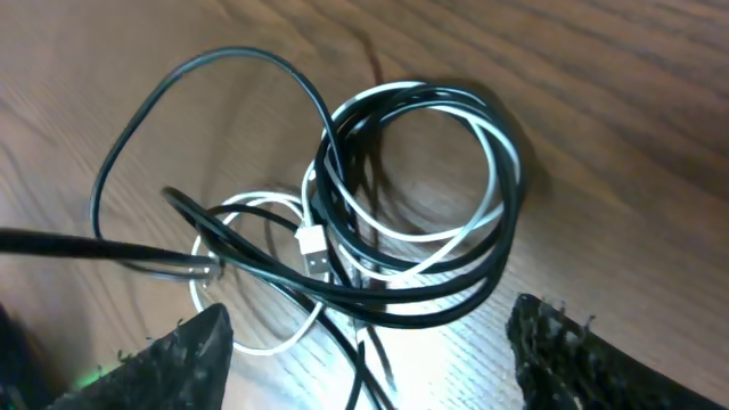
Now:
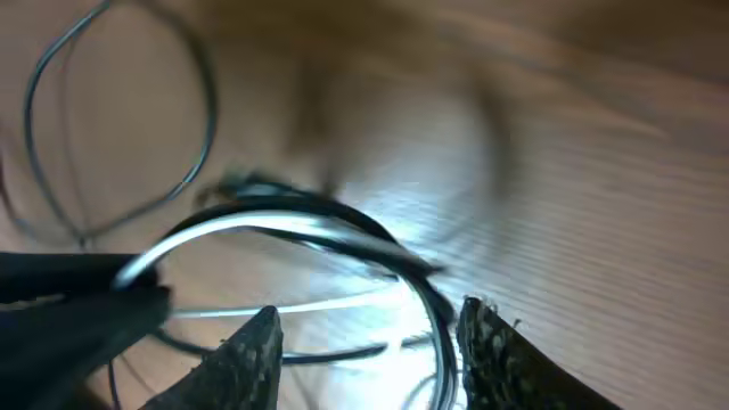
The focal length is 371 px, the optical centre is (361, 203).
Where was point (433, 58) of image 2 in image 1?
[671, 198]
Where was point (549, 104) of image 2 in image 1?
out of view
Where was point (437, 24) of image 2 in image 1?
[690, 163]
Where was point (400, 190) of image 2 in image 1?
hidden
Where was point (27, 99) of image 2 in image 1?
[158, 92]
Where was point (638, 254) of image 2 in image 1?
out of view
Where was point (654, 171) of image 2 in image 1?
out of view
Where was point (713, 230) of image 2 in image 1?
out of view
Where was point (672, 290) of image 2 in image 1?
out of view
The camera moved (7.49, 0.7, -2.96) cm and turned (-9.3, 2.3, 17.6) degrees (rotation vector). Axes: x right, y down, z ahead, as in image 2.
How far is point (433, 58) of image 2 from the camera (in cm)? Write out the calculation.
In image 1: (671, 198)
Lens distortion: small
With the camera's turn undone = (671, 198) rotated by (9.3, -2.3, -17.6) degrees = (632, 47)
Disparity in x = 632 - 433 = 199 px
Pixels from centre = 632 - 361 = 271 px
Depth = (focal length · move right - pixels from centre · move ahead) / disparity = (371 · 7.49 - 271 · (-2.96)) / 199 = (2778.79 - (-802.16)) / 199 = 3580.95 / 199 = 18.0 cm
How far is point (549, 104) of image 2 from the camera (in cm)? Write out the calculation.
In image 1: out of view, so can't triangulate
Depth by eye ≈ 16.4 cm
